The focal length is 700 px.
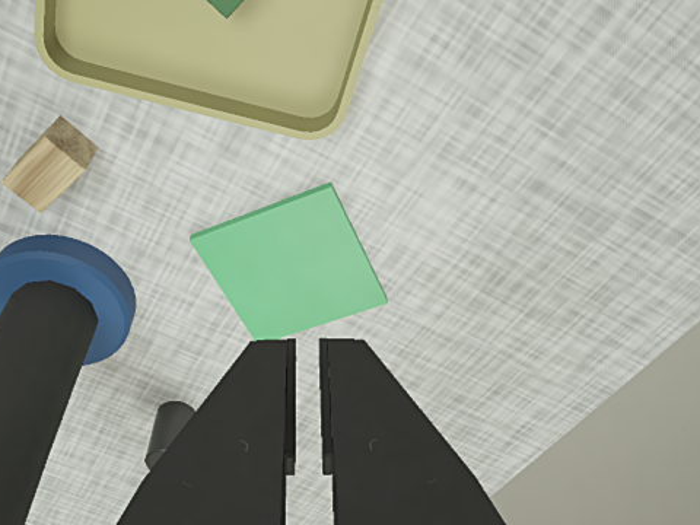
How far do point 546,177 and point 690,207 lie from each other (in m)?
0.09

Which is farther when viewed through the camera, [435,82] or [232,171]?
[232,171]

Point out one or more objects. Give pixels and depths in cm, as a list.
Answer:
- cylinder (166, 428): 46.0 cm
- block (50, 165): 34.2 cm
- tile (290, 264): 40.8 cm

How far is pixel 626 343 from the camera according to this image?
0.46 metres

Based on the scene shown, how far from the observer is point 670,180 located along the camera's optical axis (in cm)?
39.0

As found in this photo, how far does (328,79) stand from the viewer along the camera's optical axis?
1.136ft

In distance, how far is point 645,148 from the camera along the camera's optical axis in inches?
14.88

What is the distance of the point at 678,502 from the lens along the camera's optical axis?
157.3 centimetres

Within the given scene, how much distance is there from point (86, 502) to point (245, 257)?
28.3 centimetres

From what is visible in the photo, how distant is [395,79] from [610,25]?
0.10 meters

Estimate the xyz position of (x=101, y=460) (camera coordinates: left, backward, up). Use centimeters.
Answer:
(18.7, -51.7, -14.8)

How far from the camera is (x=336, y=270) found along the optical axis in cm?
41.2

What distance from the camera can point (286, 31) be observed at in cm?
33.1

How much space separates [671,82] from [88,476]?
47.1cm

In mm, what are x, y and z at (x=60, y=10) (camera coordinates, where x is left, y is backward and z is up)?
(136, -321, 118)

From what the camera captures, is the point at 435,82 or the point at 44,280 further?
the point at 44,280

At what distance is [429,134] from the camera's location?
369mm
